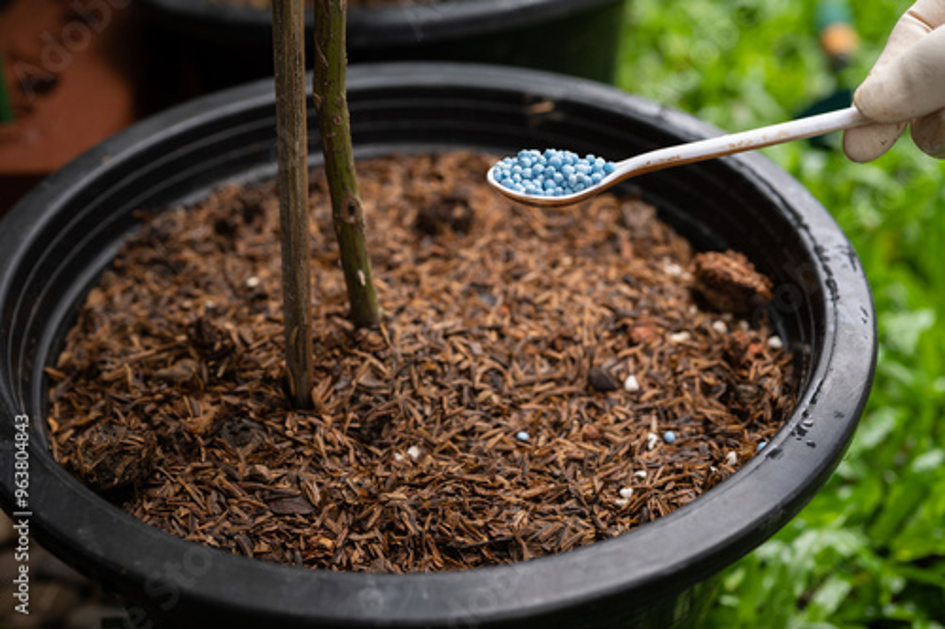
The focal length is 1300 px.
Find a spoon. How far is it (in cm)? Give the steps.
Position in the image: (694, 155)
Opposite edges: (509, 197), (860, 114)
Span in the image = √((860 − 509)² + (197 − 114)²) = 361 px
Actual span ≈ 14.0 cm
Distance = focal length × actual span ÷ span in the image = 1300 × 14.0 ÷ 361 = 50.4 cm
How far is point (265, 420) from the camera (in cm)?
56.4
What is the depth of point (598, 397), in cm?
58.6
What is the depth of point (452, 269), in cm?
65.7
